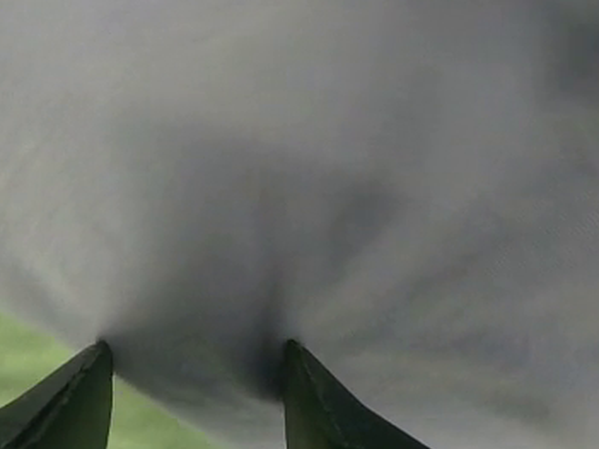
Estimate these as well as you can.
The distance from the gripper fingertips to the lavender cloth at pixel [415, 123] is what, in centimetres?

6.9

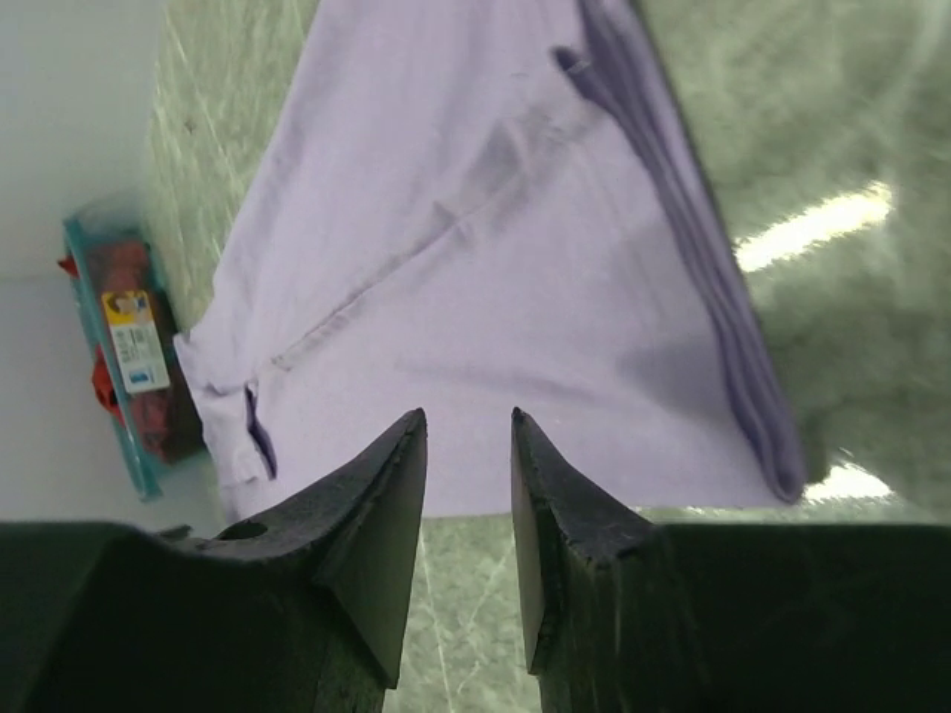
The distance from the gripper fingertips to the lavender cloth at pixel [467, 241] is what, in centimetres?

9.3

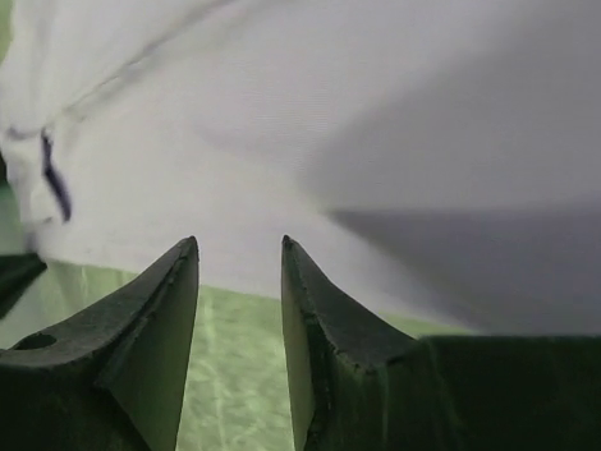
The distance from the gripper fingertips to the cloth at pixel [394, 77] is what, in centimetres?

6.6

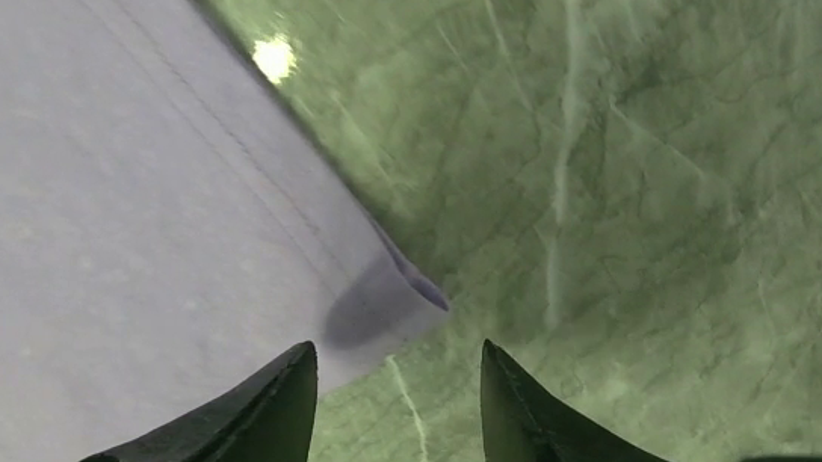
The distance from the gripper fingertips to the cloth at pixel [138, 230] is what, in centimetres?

7.4

